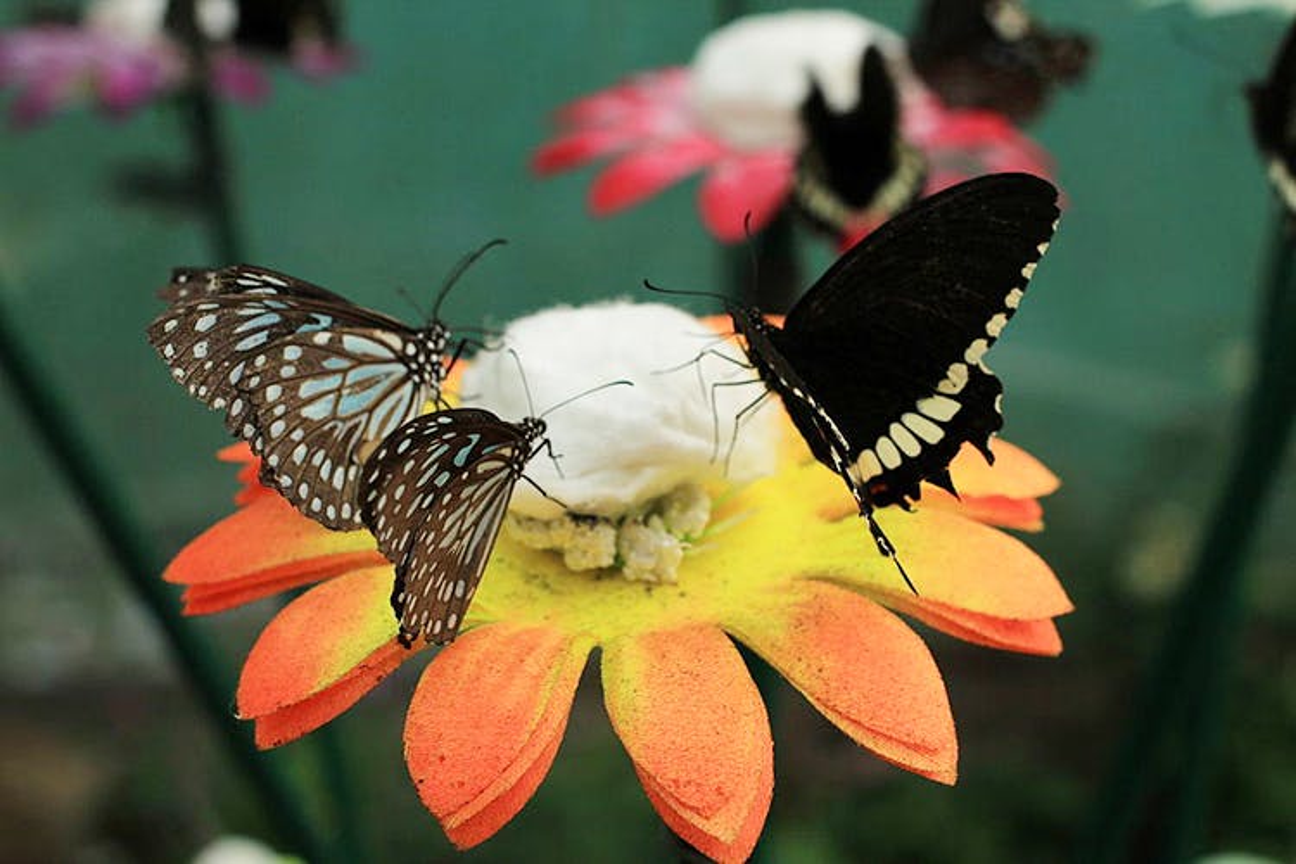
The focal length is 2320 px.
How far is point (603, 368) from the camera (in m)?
0.353
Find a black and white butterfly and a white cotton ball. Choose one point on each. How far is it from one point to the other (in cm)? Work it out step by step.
Black and white butterfly: at (906, 337), depth: about 33.8 cm
White cotton ball: at (624, 420), depth: about 34.7 cm
Offset in the image plane: about 4.3 cm
Depth offset = 34.7 - 33.8 = 0.9 cm
Total distance = sqrt(offset in the image plane^2 + depth offset^2) = sqrt(4.3^2 + 0.9^2) = 4.4 cm
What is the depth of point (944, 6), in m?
0.528
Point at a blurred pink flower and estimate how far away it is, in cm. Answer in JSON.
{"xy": [766, 125], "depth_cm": 54.2}
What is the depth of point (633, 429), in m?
0.347
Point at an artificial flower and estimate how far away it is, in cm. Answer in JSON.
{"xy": [648, 631], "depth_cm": 33.0}
